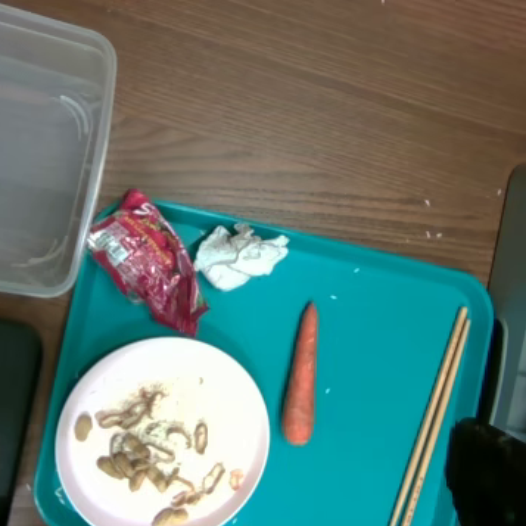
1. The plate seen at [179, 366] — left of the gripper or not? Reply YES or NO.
YES
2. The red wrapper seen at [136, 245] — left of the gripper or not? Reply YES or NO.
YES
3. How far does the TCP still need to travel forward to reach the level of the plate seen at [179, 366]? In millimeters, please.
275 millimeters
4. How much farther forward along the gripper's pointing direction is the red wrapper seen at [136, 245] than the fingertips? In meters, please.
0.301 meters
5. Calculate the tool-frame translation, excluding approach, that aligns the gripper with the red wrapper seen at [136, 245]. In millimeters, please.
left: 72 millimeters, down: 90 millimeters
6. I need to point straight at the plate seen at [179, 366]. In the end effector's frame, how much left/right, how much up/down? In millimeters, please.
left: 37 millimeters, down: 196 millimeters
